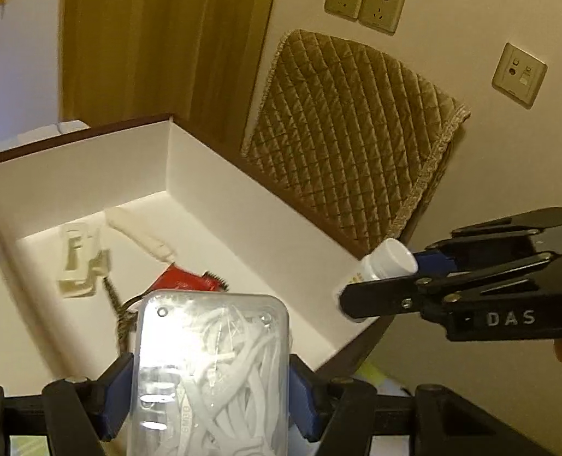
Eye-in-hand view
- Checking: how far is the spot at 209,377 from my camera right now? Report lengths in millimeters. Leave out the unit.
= 132
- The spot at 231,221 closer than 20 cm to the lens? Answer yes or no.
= no
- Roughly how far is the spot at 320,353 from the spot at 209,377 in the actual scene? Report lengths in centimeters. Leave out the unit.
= 27.4
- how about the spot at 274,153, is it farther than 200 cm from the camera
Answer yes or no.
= no
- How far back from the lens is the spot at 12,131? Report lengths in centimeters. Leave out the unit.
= 86.6
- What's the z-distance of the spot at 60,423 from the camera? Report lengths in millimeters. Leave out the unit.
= 70
